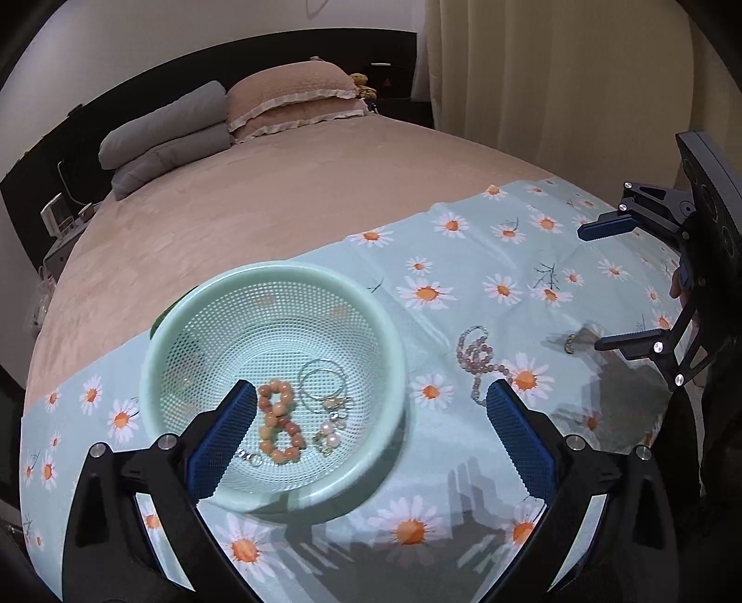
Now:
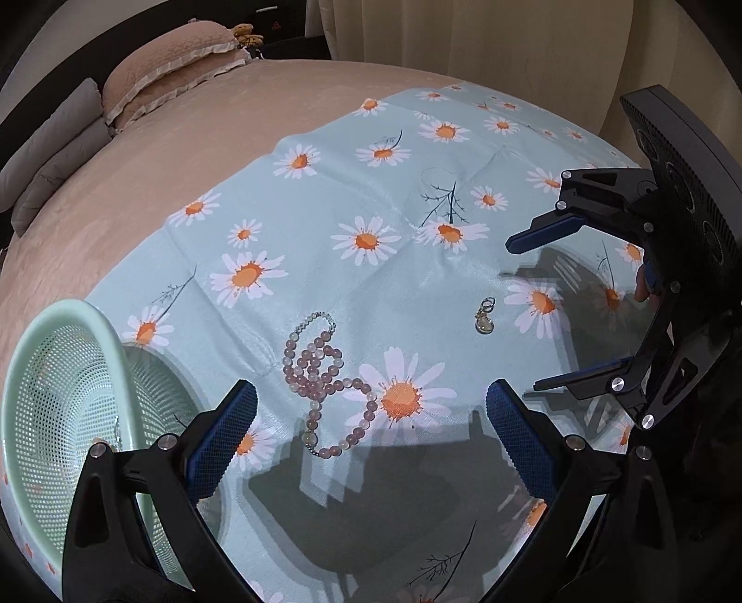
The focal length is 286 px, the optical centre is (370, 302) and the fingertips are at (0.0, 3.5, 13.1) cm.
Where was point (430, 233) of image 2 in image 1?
[539, 293]
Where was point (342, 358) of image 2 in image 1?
[493, 353]
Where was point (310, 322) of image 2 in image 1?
[473, 330]
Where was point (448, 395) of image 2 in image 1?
[551, 380]
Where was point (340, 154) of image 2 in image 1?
[480, 227]
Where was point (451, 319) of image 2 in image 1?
[552, 342]
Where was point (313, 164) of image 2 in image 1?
[462, 230]
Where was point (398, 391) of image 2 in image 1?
[524, 375]
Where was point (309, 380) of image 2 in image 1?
[473, 362]
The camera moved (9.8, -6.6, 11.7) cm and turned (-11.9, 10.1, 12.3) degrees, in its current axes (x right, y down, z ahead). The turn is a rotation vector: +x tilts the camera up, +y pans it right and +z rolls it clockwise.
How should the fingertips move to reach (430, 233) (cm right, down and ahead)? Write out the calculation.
Same point in image 1: (539, 293)
Lens distortion: too large to triangulate
Estimated depth ≈ 23.7 cm
Right of the camera ≈ 5.1 cm
Down from the camera ≈ -5.9 cm
From the fingertips = (right, down, depth) - fingertips = (5.1, -5.9, 23.7) - (0.0, 3.5, 13.1) = (5.1, -9.4, 10.6) cm
Between the fingers? no
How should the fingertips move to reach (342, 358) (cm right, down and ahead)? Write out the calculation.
Same point in image 1: (493, 353)
Lens distortion: too large to triangulate
Estimated depth ≈ 18.2 cm
Right of the camera = (x - centre x) × depth / focal length = (342 - 370) × 18.2 / 286 = -1.8 cm
Down from the camera = (y - centre y) × depth / focal length = (358 - 302) × 18.2 / 286 = 3.6 cm
From the fingertips = (right, down, depth) - fingertips = (-1.8, 3.6, 18.2) - (0.0, 3.5, 13.1) = (-1.8, 0.1, 5.1) cm
Between the fingers? no
